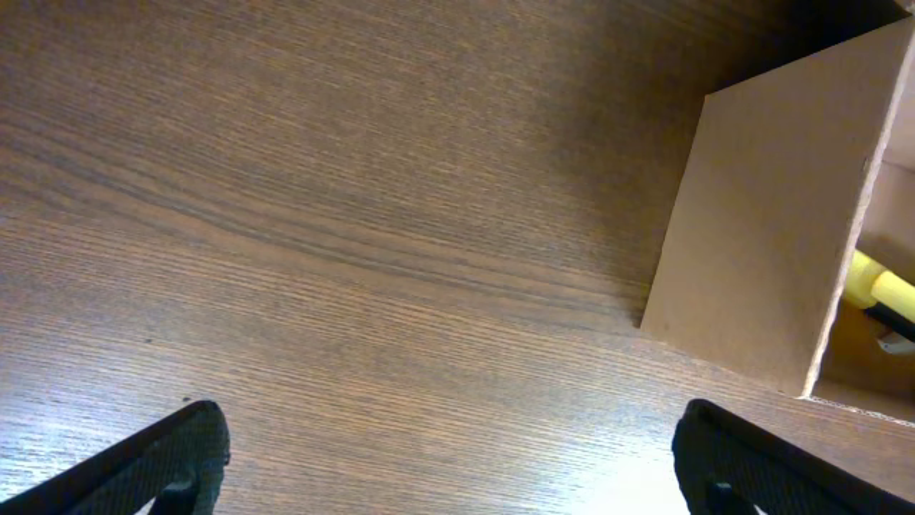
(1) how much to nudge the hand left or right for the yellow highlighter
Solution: 23.0 cm to the right.
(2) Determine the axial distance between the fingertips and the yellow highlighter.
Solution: 14.8 cm.
